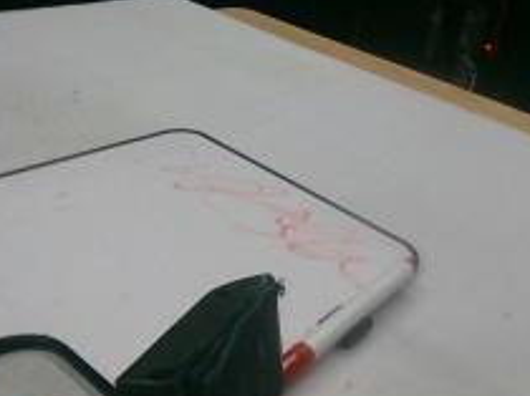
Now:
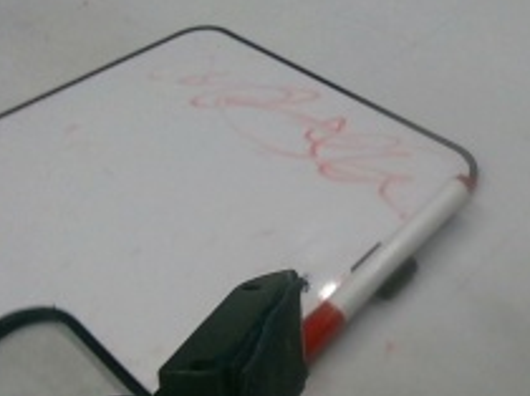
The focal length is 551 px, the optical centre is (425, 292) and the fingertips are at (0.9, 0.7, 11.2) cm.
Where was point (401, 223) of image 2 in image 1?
[358, 291]
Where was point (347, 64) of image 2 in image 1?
[310, 172]
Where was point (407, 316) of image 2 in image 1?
[363, 362]
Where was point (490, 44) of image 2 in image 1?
[427, 170]
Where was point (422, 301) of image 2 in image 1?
[376, 352]
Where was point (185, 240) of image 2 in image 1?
[170, 291]
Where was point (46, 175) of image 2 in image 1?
[38, 229]
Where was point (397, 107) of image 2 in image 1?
[353, 207]
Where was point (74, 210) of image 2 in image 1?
[65, 259]
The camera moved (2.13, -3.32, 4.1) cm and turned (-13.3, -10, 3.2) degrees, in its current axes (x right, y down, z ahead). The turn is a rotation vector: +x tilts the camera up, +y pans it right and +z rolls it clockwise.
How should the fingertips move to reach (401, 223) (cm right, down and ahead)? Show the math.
Match in image 1: (358, 291)
Lens distortion: small
With the camera's turn undone = (358, 291) rotated by (13.3, 10, -3.2) degrees = (451, 162)
Shift in y = 162 - 223 = -61 px
Pixels from centre = 162 - 292 = -130 px
Depth = (focal length * move down - pixels from centre * move ahead) / shift = (551 * (-3.32) - (-130) * 4.1) / (-61) = (-1829.32 - (-533)) / (-61) = -1296.32 / (-61) = 21.3 cm
Right of the camera = (x - centre x) * depth / focal length = (401 - 425) * 21.3 / 551 = -0.9 cm
Down from the camera = (y - centre y) * depth / focal length = (223 - 292) * 21.3 / 551 = -2.7 cm
Offset = (right, down, depth) - fingertips = (-0.9, -2.7, 21.3) - (0.9, 0.7, 11.2) = (-1.8, -3.4, 10.1) cm
Between the fingers? no
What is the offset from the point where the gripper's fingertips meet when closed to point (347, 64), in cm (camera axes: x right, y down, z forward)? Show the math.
Match in image 1: (310, 172)
Lens distortion: small
With the camera's turn undone = (310, 172) rotated by (13.3, 10, -3.2) degrees = (392, 37)
Shift in x = 392 - 347 = 45 px
Pixels from centre = 392 - 425 = -33 px
Depth = (focal length * move right - pixels from centre * move ahead) / shift = (551 * 2.13 - (-33) * 4.1) / 45 = (1173.63 - (-135.3)) / 45 = 1308.93 / 45 = 29.1 cm
Right of the camera = (x - centre x) * depth / focal length = (347 - 425) * 29.1 / 551 = -4.1 cm
Down from the camera = (y - centre y) * depth / focal length = (64 - 292) * 29.1 / 551 = -12.0 cm
Offset = (right, down, depth) - fingertips = (-4.1, -12.0, 29.1) - (0.9, 0.7, 11.2) = (-5.0, -12.7, 17.9) cm
Between the fingers? no
